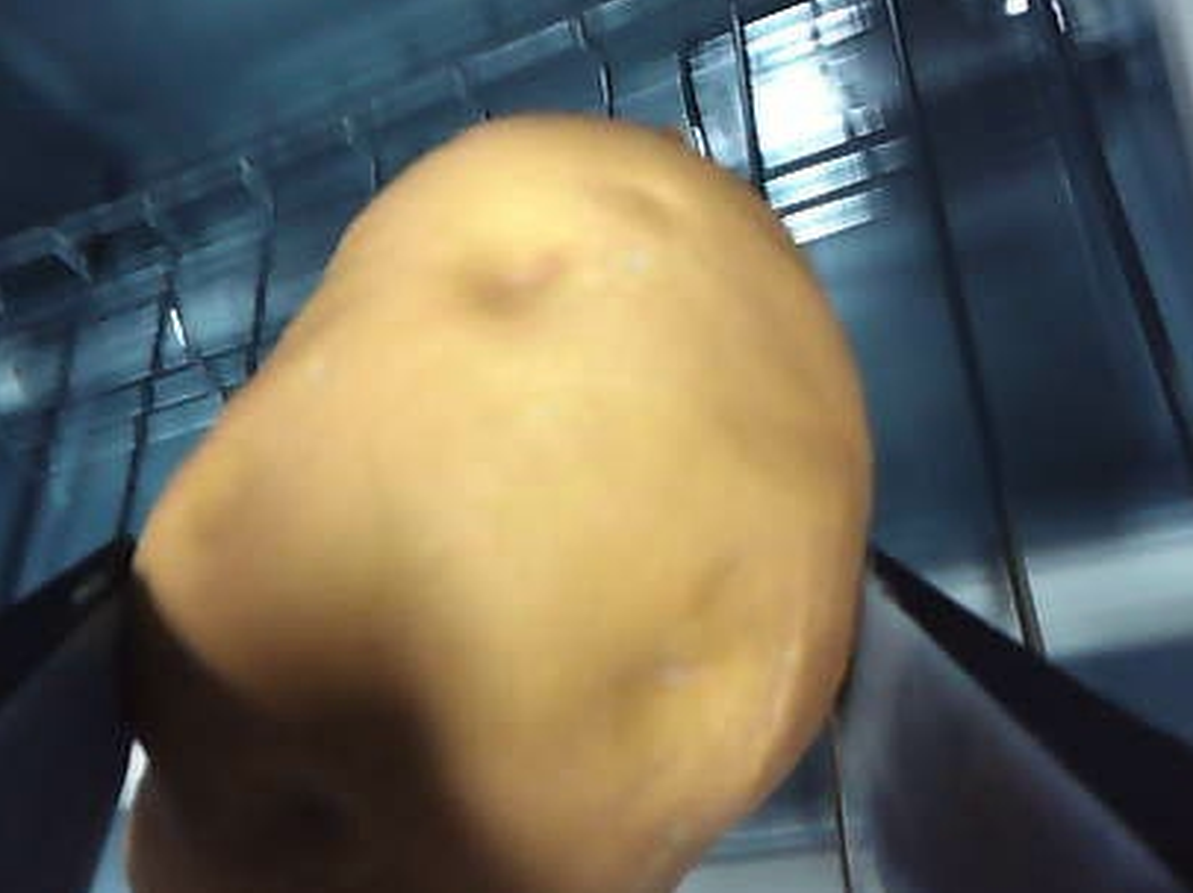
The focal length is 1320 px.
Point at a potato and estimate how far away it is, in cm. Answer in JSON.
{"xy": [511, 570], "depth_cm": 9.5}
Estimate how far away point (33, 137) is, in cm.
35.6
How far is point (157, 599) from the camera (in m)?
0.110
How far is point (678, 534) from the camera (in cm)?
9.8
